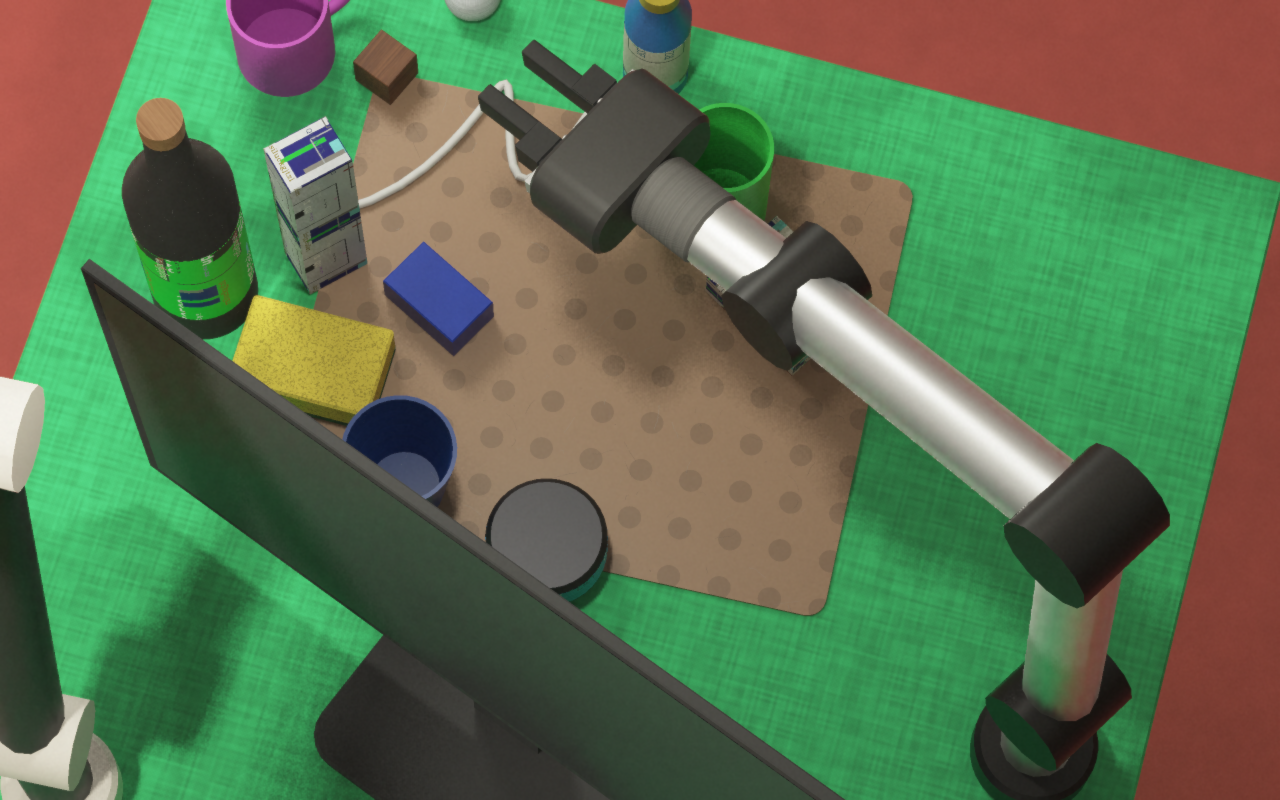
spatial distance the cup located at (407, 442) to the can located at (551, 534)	13 centimetres
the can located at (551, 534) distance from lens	246 centimetres
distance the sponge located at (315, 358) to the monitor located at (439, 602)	36 centimetres
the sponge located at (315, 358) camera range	251 centimetres
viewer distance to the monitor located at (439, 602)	220 centimetres
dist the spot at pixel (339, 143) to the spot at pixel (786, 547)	43 centimetres
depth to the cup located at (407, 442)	250 centimetres
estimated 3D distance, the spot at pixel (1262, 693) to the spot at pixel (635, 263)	101 centimetres
